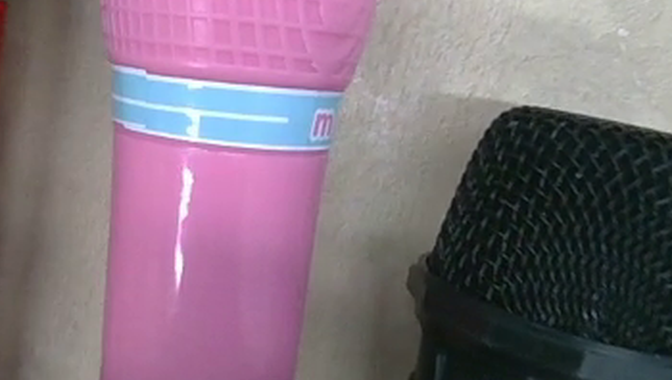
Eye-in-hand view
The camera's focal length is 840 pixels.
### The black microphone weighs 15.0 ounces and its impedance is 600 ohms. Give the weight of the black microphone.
15.0 ounces

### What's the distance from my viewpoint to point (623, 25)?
approx. 16.7 centimeters

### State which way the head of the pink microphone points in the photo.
Towards the top

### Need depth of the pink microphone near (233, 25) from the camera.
approx. 10.6 centimeters

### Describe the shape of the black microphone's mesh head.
It is a blunt dome with rounded corners and a flattened top.

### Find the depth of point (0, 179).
approx. 15.5 centimeters

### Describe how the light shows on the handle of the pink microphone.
It makes a bright, narrow vertical streak of glare on the glossy handle.

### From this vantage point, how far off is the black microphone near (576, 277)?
approx. 12.6 centimeters

